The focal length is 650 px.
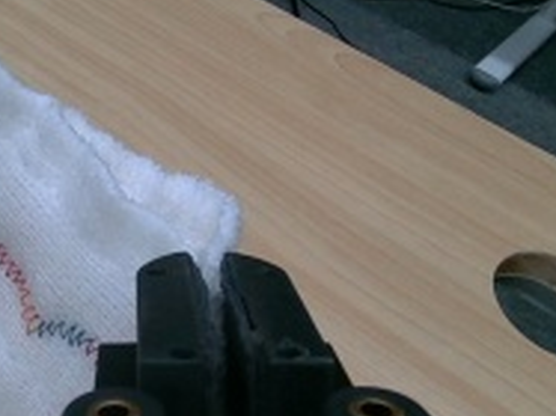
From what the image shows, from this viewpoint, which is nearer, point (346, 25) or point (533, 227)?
point (533, 227)

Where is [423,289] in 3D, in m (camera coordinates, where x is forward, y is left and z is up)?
(0.257, -0.053, -0.031)

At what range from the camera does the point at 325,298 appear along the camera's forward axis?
0.242 m

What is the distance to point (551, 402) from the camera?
23.8cm

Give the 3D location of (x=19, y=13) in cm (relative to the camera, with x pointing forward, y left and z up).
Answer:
(30.9, 12.7, 9.7)

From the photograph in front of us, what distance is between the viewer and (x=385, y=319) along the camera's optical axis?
24.3 centimetres

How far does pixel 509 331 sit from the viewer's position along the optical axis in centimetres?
25.5

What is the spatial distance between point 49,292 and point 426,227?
20.2 centimetres

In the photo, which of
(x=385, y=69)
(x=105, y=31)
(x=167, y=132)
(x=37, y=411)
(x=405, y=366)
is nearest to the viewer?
(x=37, y=411)

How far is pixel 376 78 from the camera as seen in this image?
0.343m

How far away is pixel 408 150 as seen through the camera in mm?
312

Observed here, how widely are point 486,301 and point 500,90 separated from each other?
1.450 meters

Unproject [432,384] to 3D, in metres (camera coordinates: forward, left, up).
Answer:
(0.229, -0.051, -0.060)

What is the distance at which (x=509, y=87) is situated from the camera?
1.638 m

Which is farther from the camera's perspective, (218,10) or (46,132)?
(218,10)

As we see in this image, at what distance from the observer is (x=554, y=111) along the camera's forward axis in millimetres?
1612

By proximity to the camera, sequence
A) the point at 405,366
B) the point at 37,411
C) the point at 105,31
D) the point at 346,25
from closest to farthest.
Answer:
the point at 37,411, the point at 405,366, the point at 105,31, the point at 346,25

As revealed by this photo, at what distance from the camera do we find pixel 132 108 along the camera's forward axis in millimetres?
284

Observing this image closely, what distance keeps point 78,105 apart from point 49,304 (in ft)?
0.626

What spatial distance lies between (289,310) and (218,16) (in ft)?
0.940

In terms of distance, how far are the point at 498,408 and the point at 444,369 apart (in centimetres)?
2.0

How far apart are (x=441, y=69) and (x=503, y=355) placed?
1.451 meters
